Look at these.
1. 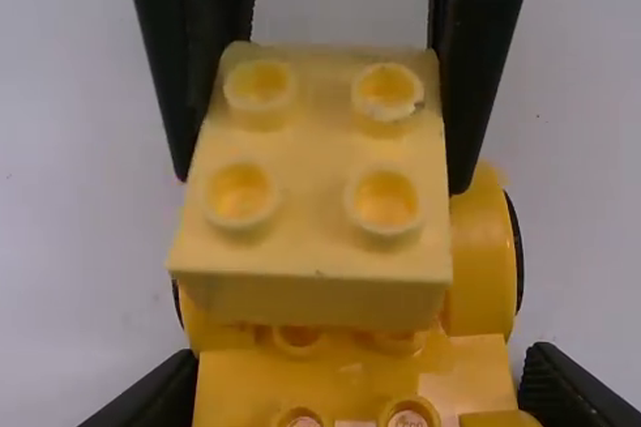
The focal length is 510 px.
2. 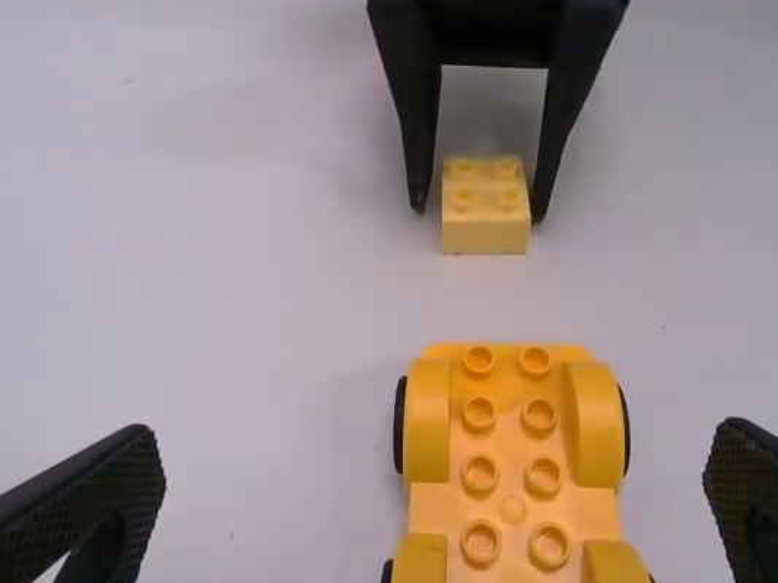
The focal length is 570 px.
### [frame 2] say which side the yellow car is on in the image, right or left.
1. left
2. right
2.

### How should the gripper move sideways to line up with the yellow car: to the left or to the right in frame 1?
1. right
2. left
1.

